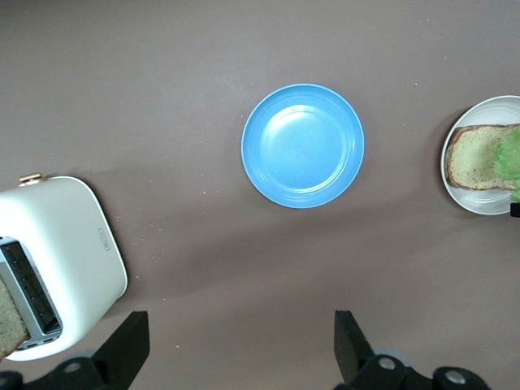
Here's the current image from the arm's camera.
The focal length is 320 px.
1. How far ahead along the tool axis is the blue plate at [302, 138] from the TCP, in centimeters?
36.5 cm
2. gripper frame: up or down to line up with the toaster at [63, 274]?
Down
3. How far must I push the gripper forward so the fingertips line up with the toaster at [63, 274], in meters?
0.230 m
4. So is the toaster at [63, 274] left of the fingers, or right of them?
Left
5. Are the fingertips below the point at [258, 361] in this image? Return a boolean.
False
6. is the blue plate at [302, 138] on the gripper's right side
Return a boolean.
True
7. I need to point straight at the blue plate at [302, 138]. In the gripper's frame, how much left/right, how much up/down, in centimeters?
Right 7.5 cm, up 12.9 cm
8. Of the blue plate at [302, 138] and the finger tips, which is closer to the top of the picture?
The blue plate at [302, 138]
